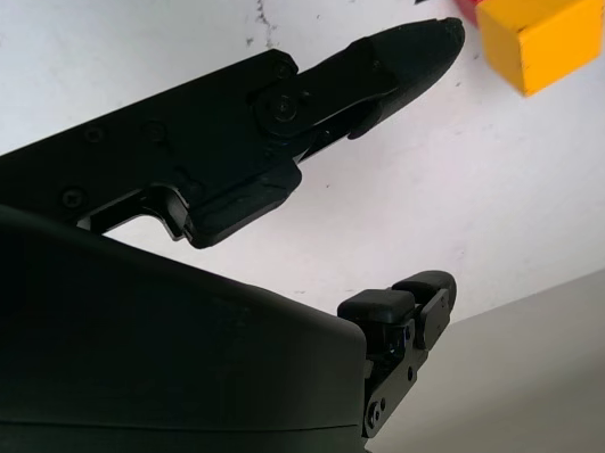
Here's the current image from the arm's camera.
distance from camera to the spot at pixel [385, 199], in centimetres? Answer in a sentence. In this image, the depth of the spot at pixel [385, 199] is roughly 45.6 centimetres.
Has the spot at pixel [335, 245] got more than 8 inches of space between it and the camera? yes
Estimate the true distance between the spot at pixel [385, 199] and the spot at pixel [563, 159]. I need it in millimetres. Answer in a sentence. The actual distance between the spot at pixel [385, 199] and the spot at pixel [563, 159] is close to 214 millimetres.
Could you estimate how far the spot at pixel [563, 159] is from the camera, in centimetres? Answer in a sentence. The z-distance from the camera to the spot at pixel [563, 159] is 48.3 centimetres.
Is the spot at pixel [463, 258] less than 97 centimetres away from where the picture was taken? yes
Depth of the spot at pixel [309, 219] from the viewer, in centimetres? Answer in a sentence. Seen from the camera, the spot at pixel [309, 219] lies at a depth of 44.9 centimetres.
